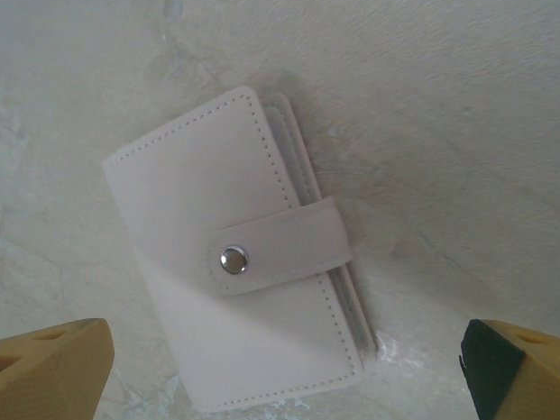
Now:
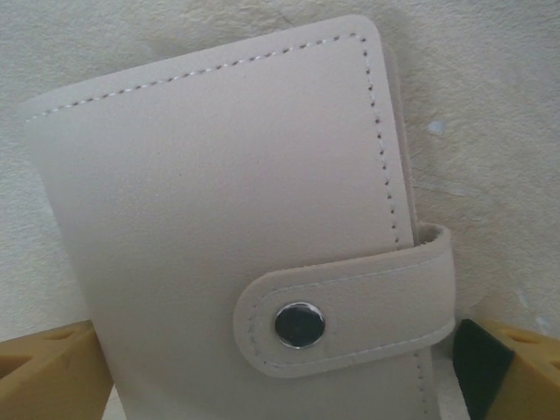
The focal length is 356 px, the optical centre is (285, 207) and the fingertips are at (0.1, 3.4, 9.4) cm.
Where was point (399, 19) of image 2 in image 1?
[296, 73]
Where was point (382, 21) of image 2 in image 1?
[287, 76]
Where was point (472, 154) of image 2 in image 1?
[361, 145]
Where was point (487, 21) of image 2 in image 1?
[348, 61]
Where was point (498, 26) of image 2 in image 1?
[356, 63]
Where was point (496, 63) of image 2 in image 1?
[361, 84]
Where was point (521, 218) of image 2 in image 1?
[407, 182]
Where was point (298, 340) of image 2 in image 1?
[233, 270]
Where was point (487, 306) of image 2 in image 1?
[401, 251]
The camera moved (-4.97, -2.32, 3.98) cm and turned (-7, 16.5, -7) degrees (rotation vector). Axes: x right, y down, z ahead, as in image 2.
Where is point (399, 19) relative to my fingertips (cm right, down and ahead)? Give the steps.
Match in image 1: (296, 73)
Lens distortion: small
Without the rotation = (296, 73) rotated by (7, -16.5, 7) degrees = (210, 12)
Parallax in x = 210 - 399 = -189 px
Pixels from centre = 210 - 285 = -75 px
Depth = (focal length * move right - pixels from centre * move ahead) / parallax = (356 * (-4.97) - (-75) * 3.98) / (-189) = (-1769.32 - (-298.5)) / (-189) = -1470.82 / (-189) = 7.8 cm
Right of the camera = (x - centre x) * depth / focal length = (399 - 285) * 7.8 / 356 = 2.5 cm
Down from the camera = (y - centre y) * depth / focal length = (19 - 207) * 7.8 / 356 = -4.1 cm
From the fingertips = (right, down, depth) - fingertips = (2.5, -4.1, 7.8) - (0.1, 3.4, 9.4) = (2.4, -7.5, -1.6) cm
Between the fingers? no
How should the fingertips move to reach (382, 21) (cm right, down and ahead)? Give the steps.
Match in image 1: (287, 76)
Lens distortion: small
Without the rotation = (287, 76) rotated by (7, -16.5, 7) degrees = (200, 13)
Parallax in x = 200 - 382 = -182 px
Pixels from centre = 200 - 285 = -85 px
Depth = (focal length * move right - pixels from centre * move ahead) / parallax = (356 * (-4.97) - (-85) * 3.98) / (-182) = (-1769.32 - (-338.3)) / (-182) = -1431.02 / (-182) = 7.9 cm
Right of the camera = (x - centre x) * depth / focal length = (382 - 285) * 7.9 / 356 = 2.2 cm
Down from the camera = (y - centre y) * depth / focal length = (21 - 207) * 7.9 / 356 = -4.1 cm
From the fingertips = (right, down, depth) - fingertips = (2.2, -4.1, 7.9) - (0.1, 3.4, 9.4) = (2.1, -7.5, -1.5) cm
Between the fingers? no
